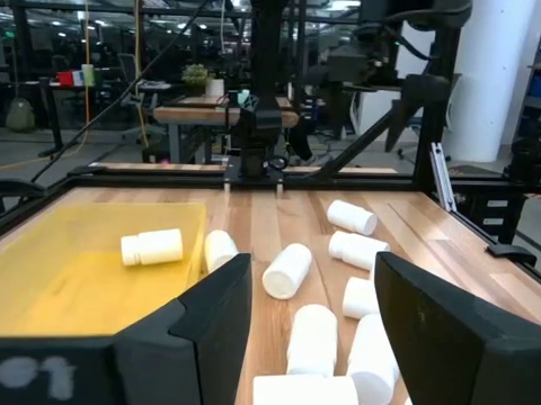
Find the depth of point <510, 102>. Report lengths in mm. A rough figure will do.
Depth: 3277 millimetres.
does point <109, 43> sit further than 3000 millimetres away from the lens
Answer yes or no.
Yes
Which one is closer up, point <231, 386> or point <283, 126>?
Point <231, 386> is nearer.
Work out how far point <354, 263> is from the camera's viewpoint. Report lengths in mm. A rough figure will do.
It's about 465 millimetres away.
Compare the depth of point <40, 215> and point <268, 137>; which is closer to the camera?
Point <40, 215> sits closer.
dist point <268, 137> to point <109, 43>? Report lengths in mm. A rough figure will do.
About 3864 millimetres, straight-line.
